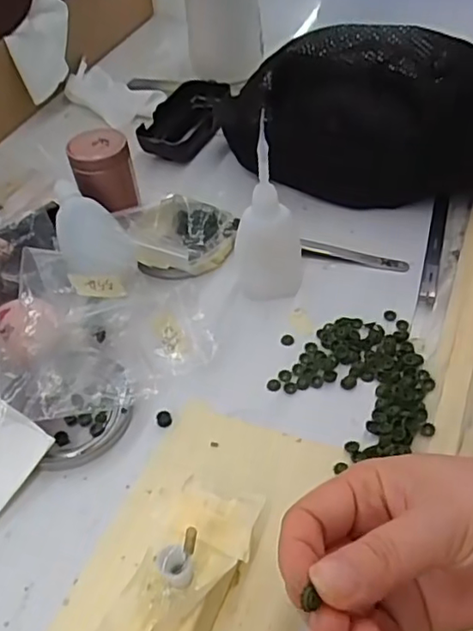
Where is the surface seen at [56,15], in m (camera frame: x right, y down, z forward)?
(-0.169, -0.281, 0.573)

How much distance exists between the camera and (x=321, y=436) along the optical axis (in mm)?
330

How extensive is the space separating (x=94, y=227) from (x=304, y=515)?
0.265m

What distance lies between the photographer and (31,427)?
330 millimetres

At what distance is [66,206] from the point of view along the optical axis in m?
0.425

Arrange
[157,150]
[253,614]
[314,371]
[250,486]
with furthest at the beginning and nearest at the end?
[157,150] > [314,371] > [250,486] > [253,614]

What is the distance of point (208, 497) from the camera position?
0.903 feet

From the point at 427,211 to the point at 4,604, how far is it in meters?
0.383

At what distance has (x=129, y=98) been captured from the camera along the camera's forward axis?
603mm

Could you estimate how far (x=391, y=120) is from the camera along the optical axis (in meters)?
0.414

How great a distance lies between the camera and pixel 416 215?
459 mm

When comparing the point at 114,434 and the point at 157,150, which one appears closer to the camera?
the point at 114,434

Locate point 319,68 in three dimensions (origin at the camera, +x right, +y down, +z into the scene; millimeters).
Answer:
(64, -188, 456)

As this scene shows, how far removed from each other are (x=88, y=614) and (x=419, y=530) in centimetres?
16.7

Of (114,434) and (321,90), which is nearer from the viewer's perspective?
(114,434)

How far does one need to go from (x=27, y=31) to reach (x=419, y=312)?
0.442 m

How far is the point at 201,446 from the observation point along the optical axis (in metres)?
0.332

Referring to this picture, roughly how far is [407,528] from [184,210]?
30.5 centimetres

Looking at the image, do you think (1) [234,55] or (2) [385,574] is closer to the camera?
(2) [385,574]

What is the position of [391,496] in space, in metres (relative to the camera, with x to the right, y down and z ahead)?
(0.061, 0.072, 0.230)

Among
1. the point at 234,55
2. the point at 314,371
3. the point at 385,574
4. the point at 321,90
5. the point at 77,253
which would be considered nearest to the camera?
the point at 385,574

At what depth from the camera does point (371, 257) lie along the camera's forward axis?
42.5 cm
